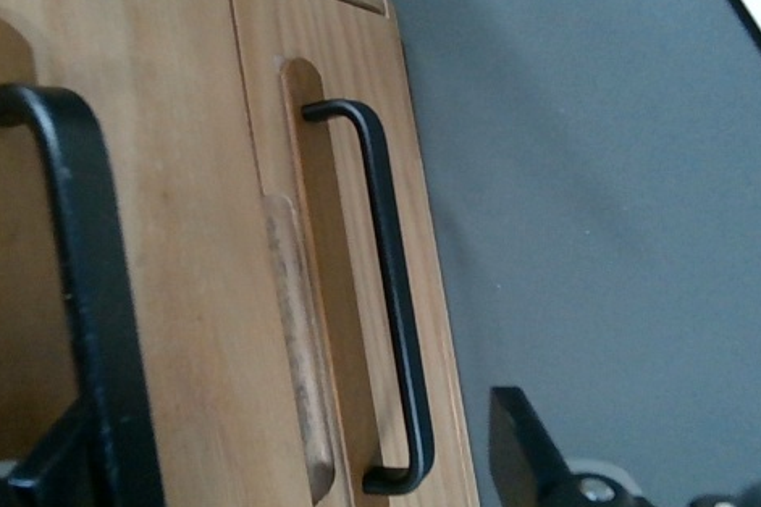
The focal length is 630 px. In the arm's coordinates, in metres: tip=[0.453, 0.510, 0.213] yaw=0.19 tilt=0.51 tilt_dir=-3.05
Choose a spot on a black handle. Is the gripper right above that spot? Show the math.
Black handle: at (386, 481)
Spot straight below the gripper: (522, 246)
Gap right in the picture ≈ -0.023 m
Gap up in the picture ≈ -0.079 m
Picture right, in the arm's axes = (cos(yaw), sin(yaw)) = (cos(0.19), sin(0.19)) = (0.982, 0.189)
Picture up, in the arm's axes = (-sin(yaw), cos(yaw)) = (-0.189, 0.982)
Move = gap right × picture right + gap up × picture up = -0.023 × (0.982, 0.189) + (-0.079) × (-0.189, 0.982) = (-0.008, -0.082) m
Target = tip + move = (0.453, 0.510) + (-0.008, -0.082) = (0.445, 0.428) m
Length of the move = √((-0.008)² + (-0.082)²) = 0.082 m
Lined up (within 0.02 m)? 0.082 ≥ 0.02, so no
